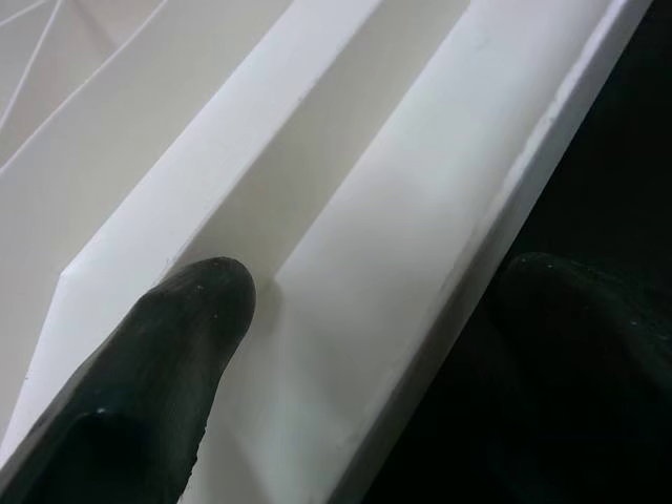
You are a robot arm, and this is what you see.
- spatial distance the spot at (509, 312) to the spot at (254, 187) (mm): 71
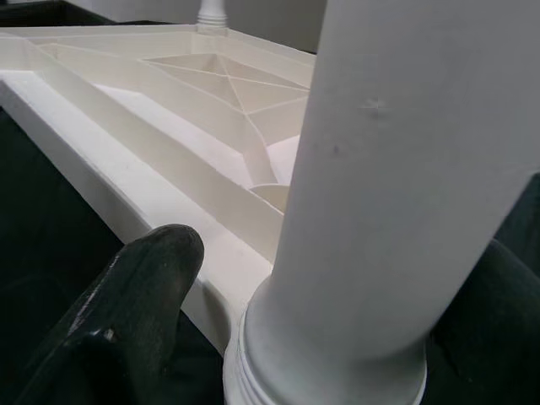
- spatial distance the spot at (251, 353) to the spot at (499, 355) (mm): 48
